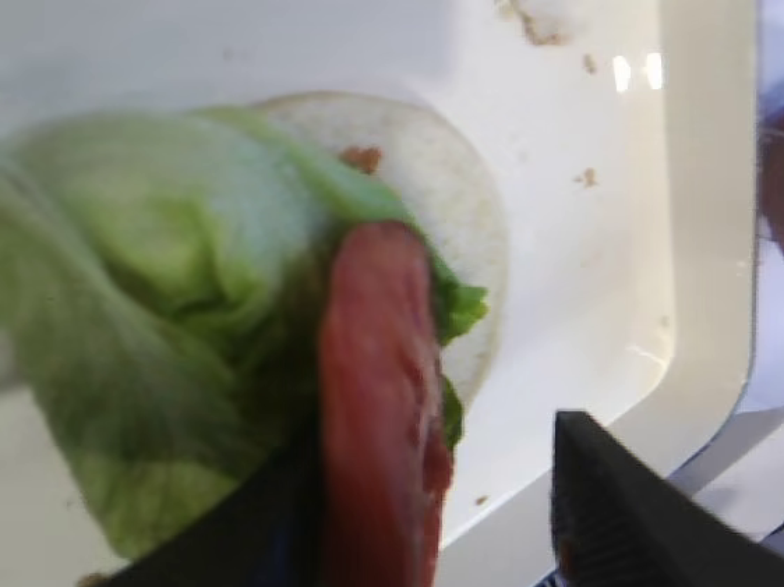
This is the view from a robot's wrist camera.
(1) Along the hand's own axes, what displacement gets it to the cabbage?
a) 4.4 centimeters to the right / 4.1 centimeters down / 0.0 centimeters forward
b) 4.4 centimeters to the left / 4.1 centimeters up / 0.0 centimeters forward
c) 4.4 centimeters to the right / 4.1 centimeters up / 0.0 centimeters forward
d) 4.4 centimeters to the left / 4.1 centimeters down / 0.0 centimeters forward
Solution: b)
